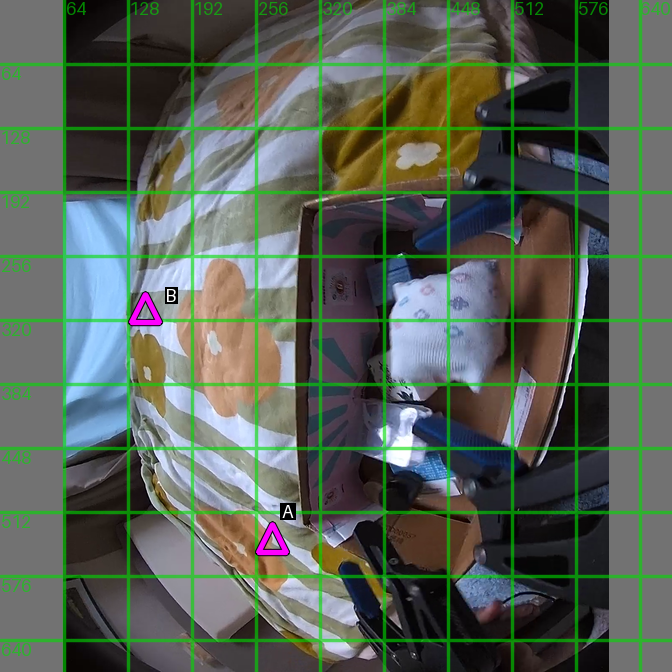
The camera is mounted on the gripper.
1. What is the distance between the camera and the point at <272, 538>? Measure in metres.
The depth is 0.426 meters.
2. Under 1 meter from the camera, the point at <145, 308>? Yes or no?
Yes
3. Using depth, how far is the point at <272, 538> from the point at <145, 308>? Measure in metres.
Roughly 0.663 meters.
